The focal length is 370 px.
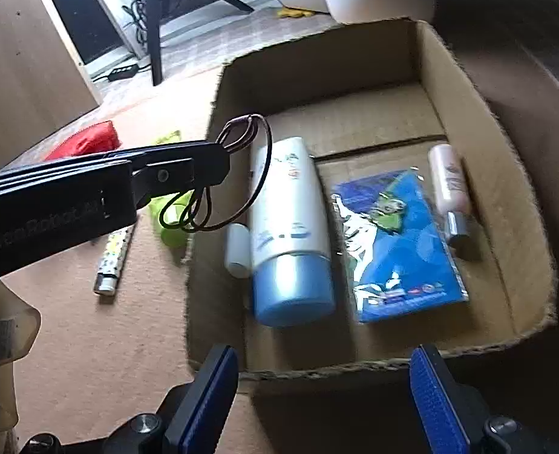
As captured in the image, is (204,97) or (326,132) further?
(204,97)

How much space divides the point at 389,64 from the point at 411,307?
0.713 ft

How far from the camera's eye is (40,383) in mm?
259

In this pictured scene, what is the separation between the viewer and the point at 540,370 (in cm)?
15.3

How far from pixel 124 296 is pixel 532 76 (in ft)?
1.332

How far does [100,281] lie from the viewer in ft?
0.919

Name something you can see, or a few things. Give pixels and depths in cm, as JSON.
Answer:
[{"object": "small pink bottle", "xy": [449, 187], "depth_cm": 20.6}, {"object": "white-and-blue tube", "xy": [288, 223], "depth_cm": 21.3}, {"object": "open brown cardboard box", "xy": [527, 211], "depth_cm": 15.0}, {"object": "blue packet", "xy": [397, 248], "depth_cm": 20.5}]

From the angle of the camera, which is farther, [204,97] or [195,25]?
[195,25]

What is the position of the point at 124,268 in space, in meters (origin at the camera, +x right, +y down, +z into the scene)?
(-0.130, 0.033, 0.292)

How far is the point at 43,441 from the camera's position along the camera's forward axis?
0.212 ft

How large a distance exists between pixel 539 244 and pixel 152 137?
0.370m

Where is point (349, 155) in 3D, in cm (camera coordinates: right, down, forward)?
(5.2, -5.4, 27.2)

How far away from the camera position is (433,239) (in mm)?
201

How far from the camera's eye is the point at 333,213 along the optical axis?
243mm

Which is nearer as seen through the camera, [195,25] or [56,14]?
[56,14]

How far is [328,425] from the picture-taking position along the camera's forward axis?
17.9 cm

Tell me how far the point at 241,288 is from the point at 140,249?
117mm

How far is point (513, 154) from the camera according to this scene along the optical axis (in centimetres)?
15.9
